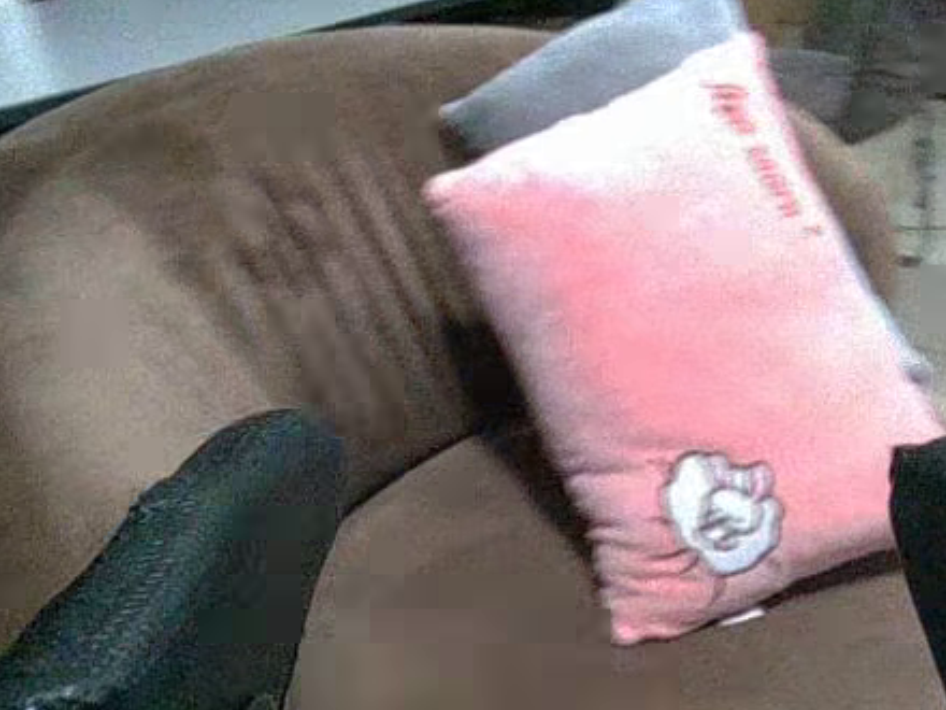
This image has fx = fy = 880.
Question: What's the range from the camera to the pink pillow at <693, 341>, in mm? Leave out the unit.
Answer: 589

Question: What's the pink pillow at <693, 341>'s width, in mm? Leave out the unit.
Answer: 258

